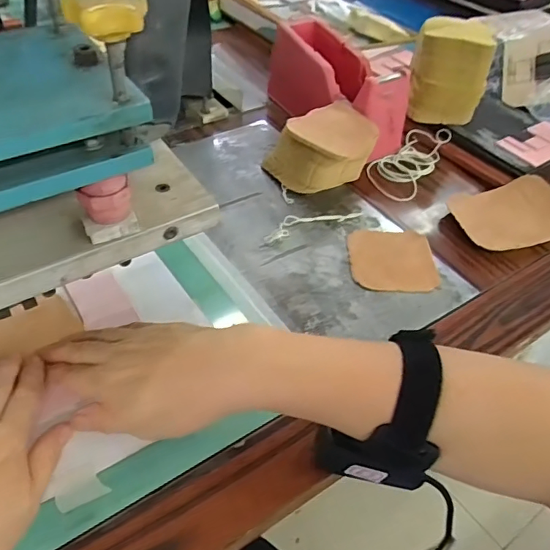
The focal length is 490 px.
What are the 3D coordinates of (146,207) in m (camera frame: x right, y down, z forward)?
(-0.089, -0.047, 0.343)

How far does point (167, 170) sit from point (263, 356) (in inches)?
6.85

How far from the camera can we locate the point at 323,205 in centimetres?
52.8

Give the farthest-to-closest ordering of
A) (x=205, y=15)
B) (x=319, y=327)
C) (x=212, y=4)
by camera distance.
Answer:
(x=212, y=4)
(x=205, y=15)
(x=319, y=327)

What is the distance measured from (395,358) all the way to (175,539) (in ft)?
0.56

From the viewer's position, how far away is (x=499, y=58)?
69.0cm

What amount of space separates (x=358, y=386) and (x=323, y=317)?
15.5 centimetres

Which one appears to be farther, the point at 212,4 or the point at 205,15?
the point at 212,4

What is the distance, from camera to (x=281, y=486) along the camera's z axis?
321mm

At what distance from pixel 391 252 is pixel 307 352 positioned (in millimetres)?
227

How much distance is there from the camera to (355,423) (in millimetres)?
268

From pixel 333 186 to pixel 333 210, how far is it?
29mm

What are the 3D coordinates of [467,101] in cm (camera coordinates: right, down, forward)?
(22.5, -20.2, 59.2)

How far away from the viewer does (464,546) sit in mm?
948

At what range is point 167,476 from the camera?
1.051 feet

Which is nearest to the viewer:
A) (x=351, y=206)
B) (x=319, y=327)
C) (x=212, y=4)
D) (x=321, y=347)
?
(x=321, y=347)

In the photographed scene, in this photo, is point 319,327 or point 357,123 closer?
point 319,327

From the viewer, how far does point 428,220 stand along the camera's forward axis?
524 millimetres

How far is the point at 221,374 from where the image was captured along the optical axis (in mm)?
275

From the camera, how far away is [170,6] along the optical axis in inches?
19.07

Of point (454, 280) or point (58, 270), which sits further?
point (454, 280)

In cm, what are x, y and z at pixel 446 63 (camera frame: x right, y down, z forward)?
(18.8, -23.1, 55.9)

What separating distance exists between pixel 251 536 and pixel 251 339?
129 mm
